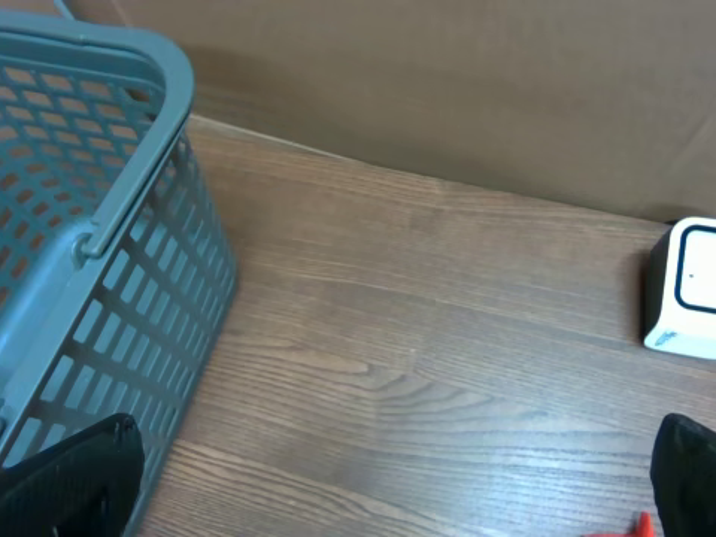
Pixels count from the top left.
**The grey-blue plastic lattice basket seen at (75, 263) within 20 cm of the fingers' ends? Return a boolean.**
False

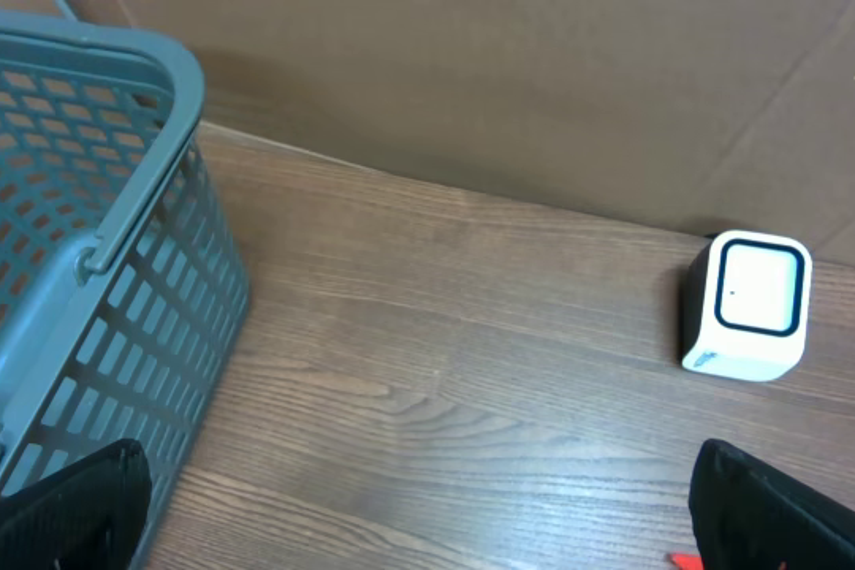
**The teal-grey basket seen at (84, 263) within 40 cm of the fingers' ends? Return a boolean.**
True

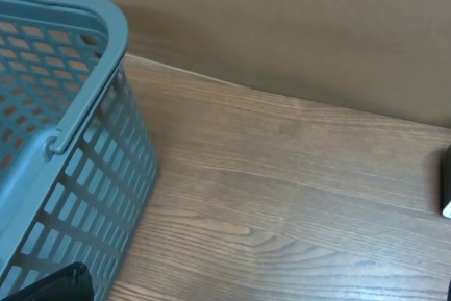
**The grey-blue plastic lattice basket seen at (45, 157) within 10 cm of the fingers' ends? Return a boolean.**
False

